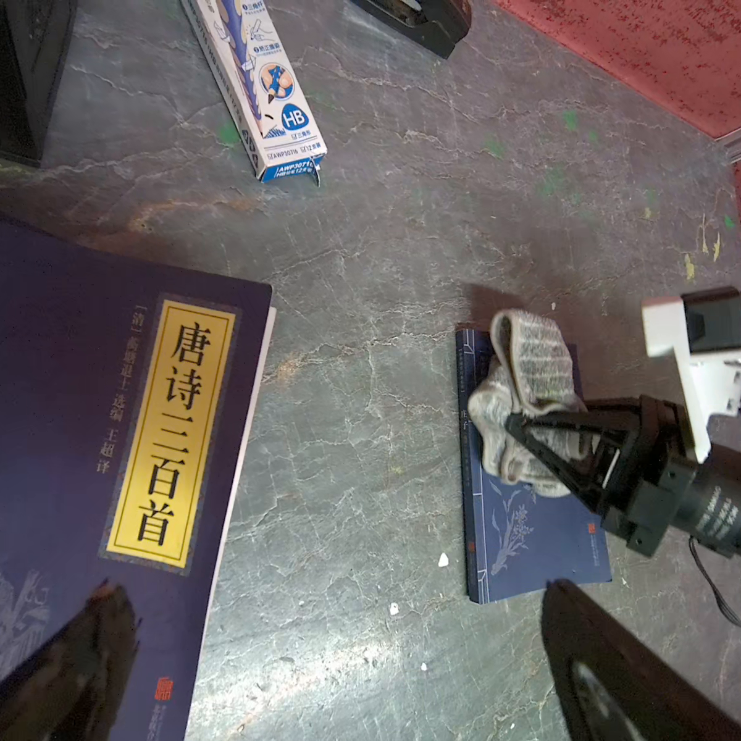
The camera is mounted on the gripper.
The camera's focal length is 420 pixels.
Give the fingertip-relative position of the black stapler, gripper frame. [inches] Right by 2.9 in, then up by 6.6 in, then forward by 14.1 in
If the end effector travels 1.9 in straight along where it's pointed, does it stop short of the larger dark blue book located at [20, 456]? Yes
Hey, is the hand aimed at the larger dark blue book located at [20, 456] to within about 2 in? No
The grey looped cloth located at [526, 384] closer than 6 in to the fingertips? No
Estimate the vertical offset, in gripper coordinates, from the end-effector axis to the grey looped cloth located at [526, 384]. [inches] Down by 2.2 in
